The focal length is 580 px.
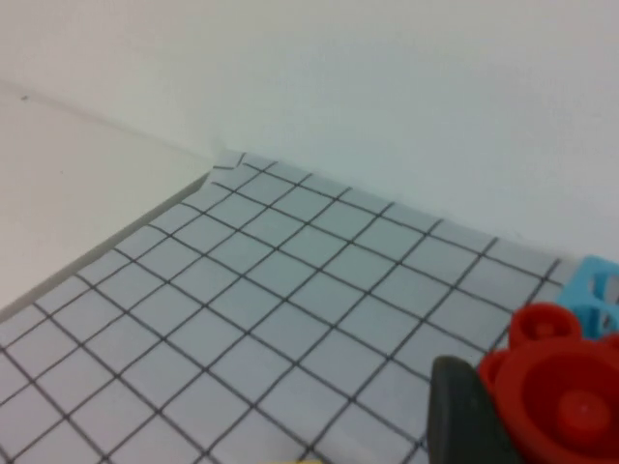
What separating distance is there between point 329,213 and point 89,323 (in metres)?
0.214

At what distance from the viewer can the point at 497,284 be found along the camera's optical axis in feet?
1.351

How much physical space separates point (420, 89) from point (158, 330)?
259 millimetres

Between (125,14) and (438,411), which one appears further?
(125,14)

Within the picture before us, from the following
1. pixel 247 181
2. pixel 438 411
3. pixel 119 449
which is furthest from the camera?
pixel 247 181

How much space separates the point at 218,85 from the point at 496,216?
283mm

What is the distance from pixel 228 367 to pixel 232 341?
23 millimetres

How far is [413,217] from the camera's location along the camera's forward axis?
48.1cm

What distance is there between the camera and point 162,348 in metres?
0.421

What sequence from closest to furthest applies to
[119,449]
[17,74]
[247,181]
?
[119,449] → [247,181] → [17,74]

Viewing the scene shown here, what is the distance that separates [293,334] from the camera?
41.3 cm

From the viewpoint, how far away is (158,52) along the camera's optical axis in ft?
1.916

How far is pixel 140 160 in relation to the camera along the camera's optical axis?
660mm

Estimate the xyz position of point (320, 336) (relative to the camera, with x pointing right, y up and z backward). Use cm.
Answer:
(1.3, -6.7, -40.7)

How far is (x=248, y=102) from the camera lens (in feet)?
1.779

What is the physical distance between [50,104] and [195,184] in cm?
33.4

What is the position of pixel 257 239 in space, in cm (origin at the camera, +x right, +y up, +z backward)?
(-3.8, 0.1, -49.9)

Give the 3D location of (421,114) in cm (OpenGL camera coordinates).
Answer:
(8.7, 9.2, -42.8)

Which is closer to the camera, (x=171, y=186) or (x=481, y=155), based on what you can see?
(x=481, y=155)

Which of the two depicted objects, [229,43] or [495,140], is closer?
[495,140]

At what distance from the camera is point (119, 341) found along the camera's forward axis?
17.06 inches

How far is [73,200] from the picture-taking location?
620 millimetres

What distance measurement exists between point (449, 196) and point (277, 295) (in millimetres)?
154
